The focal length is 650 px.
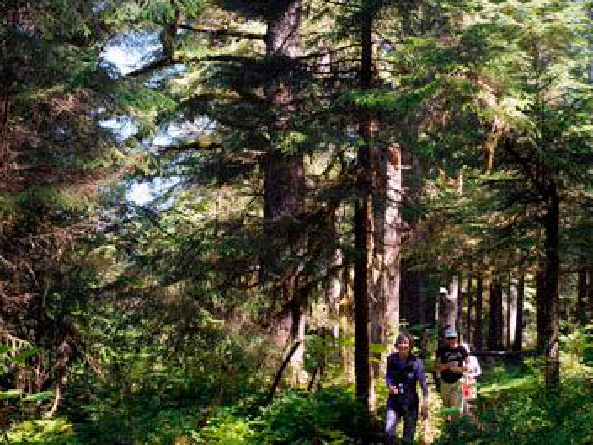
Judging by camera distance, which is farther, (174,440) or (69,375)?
(69,375)

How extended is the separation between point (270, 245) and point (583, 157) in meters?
5.30

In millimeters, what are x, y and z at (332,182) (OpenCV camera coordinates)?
(643, -697, 11438)

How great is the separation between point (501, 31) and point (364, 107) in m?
2.99

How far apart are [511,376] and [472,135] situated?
10.7 metres

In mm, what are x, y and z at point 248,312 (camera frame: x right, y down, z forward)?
(-835, 1605, 11909)

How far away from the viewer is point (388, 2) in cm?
1063

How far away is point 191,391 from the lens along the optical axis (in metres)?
12.2

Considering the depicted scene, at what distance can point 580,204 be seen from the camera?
10.6m

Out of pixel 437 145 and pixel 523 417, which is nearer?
pixel 523 417

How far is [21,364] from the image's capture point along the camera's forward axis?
10644 mm

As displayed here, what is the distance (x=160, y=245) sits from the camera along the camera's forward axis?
1205 cm

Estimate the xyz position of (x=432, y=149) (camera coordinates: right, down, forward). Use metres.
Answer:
(2.25, -1.22, 10.62)

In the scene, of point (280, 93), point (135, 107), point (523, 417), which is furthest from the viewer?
point (280, 93)

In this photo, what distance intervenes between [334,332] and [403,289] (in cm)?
1180

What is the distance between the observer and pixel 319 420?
33.3 ft

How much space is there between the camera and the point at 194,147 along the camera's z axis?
1358 cm

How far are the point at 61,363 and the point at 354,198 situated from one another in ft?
18.0

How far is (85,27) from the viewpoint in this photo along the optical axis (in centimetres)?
975

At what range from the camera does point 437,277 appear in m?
20.9

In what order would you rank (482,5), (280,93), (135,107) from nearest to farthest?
(135,107)
(280,93)
(482,5)

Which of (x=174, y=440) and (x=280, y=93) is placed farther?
(x=280, y=93)

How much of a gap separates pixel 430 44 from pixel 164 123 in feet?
19.2
